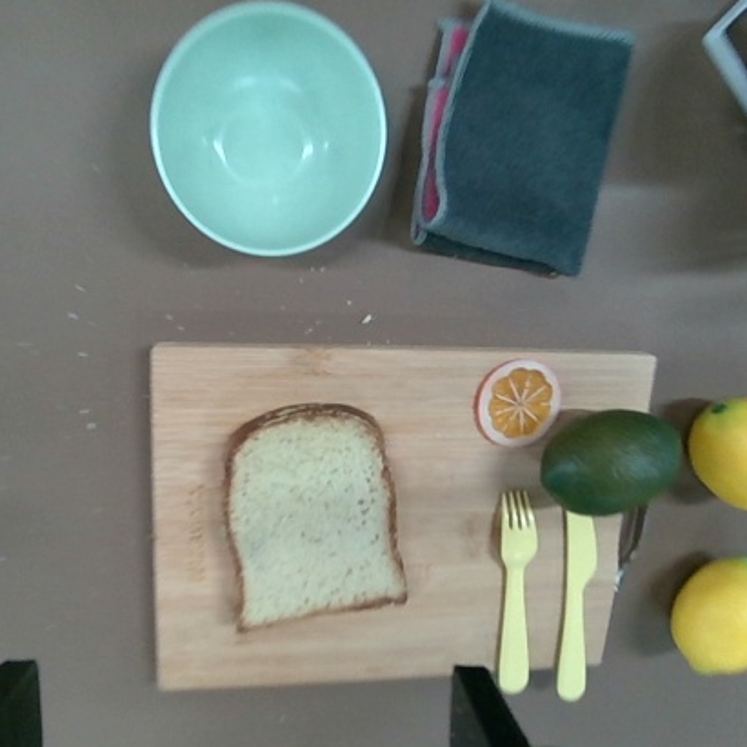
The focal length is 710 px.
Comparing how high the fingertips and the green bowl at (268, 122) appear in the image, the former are lower.
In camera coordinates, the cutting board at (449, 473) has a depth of 46.4 centimeters.
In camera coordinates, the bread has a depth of 44.8 centimeters.
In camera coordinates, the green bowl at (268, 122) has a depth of 39.1 centimeters.
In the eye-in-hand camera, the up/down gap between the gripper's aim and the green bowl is 20.2 centimeters up.
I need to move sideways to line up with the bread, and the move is 1.9 centimeters right.
